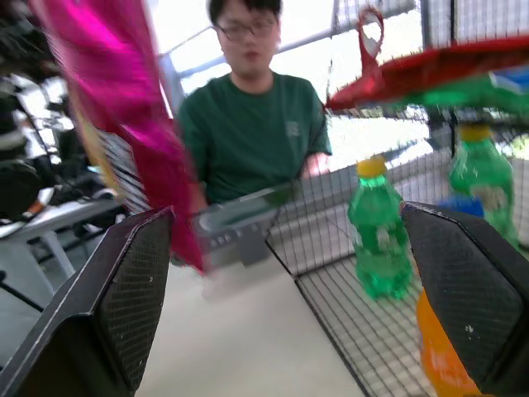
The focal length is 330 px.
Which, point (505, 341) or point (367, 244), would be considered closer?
point (505, 341)

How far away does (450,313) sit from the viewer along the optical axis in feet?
0.25

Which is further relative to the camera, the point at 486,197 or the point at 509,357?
the point at 486,197

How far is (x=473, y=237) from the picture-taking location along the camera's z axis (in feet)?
0.23

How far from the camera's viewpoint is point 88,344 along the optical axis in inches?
2.25

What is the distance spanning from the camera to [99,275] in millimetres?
62

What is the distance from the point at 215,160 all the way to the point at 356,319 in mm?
633

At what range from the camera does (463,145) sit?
1.115 feet

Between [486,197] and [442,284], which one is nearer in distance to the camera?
[442,284]

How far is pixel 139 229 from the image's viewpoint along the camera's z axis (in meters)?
0.07

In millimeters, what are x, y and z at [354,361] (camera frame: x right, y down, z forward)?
(90, 155, 305)

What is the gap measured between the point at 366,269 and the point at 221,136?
622mm

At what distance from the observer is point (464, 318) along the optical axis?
7.1cm

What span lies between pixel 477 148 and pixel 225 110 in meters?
0.66

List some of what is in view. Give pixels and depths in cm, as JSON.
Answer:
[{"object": "green shirt", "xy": [252, 132], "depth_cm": 89.3}]

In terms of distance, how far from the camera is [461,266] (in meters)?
0.07

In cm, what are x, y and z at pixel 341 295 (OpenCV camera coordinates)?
(10.0, 12.0, 39.9)

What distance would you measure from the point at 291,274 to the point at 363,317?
12.8cm
